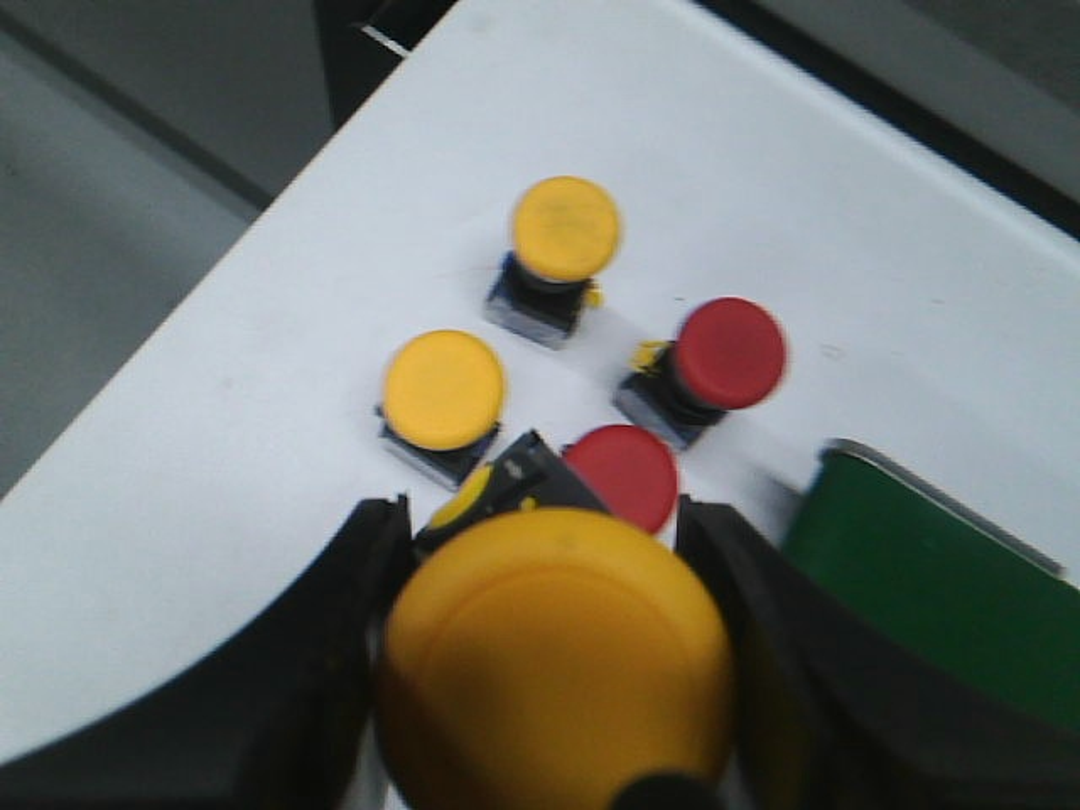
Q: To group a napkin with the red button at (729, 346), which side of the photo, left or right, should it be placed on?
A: right
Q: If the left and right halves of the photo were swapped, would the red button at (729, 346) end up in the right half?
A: no
